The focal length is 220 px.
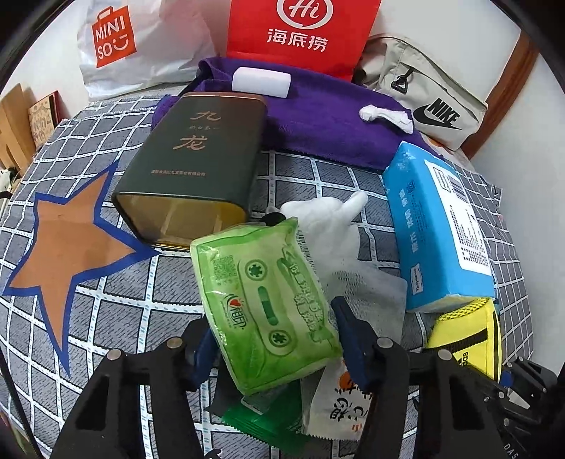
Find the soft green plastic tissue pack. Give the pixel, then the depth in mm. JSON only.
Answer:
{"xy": [263, 303], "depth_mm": 88}

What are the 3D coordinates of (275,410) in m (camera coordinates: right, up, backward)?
(-0.002, -0.086, -0.089)

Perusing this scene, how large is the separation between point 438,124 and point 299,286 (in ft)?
1.540

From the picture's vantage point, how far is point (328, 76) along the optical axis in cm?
27.8

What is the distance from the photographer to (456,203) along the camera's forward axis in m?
0.145

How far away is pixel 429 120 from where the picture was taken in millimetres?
305

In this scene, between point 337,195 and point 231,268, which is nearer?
point 231,268

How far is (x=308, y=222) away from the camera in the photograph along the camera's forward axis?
0.137 meters

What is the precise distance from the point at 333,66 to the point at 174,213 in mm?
362

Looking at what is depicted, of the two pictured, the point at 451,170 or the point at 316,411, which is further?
the point at 451,170

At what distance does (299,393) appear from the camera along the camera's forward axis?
0.093 m

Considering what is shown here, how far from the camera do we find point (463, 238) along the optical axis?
12.7 cm

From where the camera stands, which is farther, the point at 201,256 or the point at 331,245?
the point at 331,245

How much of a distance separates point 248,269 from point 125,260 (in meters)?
0.106

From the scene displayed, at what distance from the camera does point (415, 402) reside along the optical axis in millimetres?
116

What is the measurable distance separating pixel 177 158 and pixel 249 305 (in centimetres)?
8.4

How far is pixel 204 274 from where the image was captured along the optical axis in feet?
0.292

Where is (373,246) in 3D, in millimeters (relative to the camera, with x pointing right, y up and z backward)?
(81, -1, -175)
